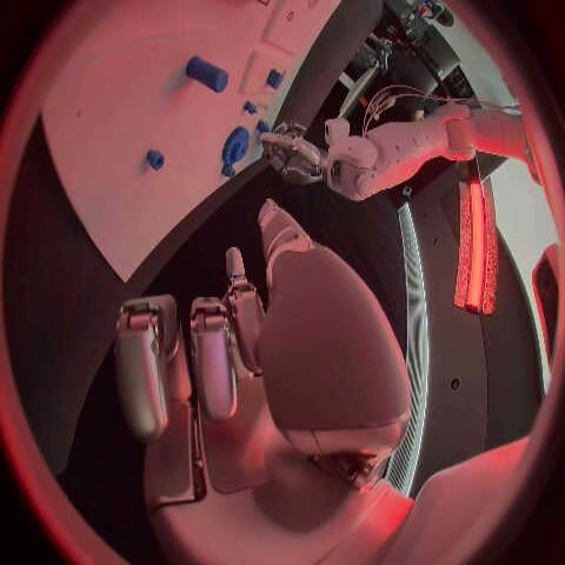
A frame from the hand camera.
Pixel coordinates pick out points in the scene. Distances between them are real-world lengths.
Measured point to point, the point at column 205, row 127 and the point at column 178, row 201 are 10 centimeters apart.
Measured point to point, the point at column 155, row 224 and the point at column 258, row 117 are 23 centimeters apart.
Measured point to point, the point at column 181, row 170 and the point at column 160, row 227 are 8 centimeters apart.
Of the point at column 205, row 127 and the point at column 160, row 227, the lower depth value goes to the point at column 205, row 127.
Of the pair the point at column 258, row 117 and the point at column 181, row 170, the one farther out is the point at column 258, row 117.
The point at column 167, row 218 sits 20 centimeters from the camera.
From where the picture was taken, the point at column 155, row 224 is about 18 centimeters away.
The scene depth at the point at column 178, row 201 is 20 centimeters.
